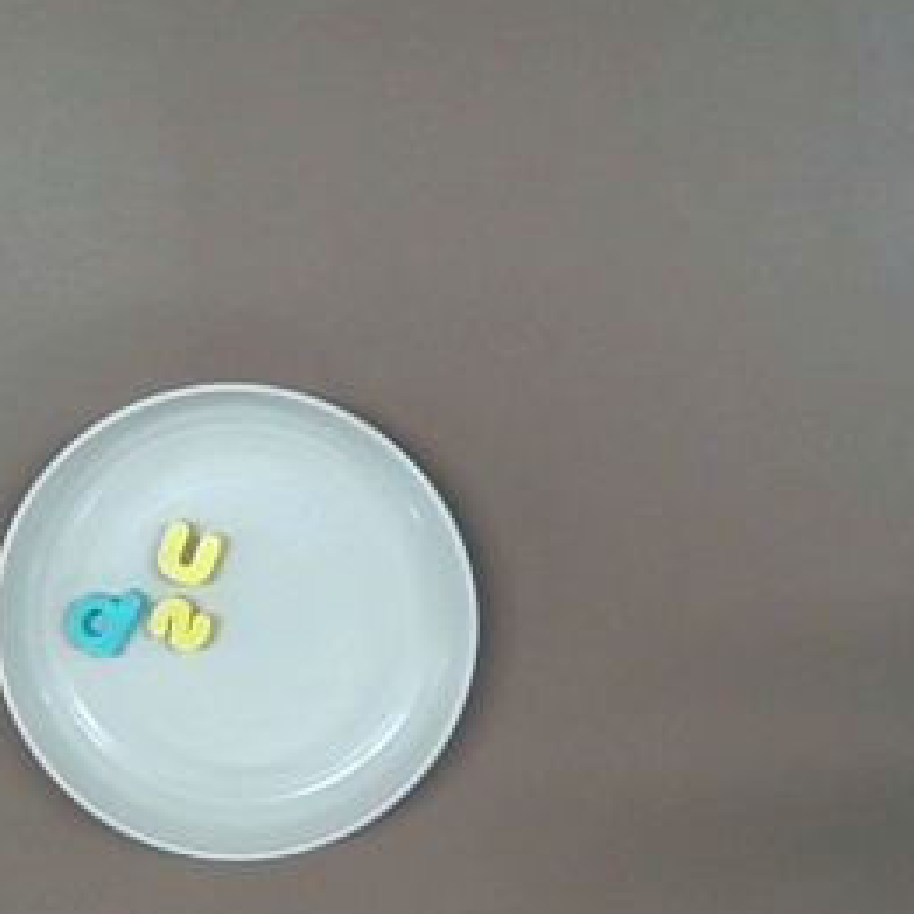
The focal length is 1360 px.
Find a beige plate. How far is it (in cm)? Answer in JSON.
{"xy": [313, 723], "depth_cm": 57.9}
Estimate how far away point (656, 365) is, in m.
0.56
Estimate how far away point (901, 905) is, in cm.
60.1
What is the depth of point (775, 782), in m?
0.59
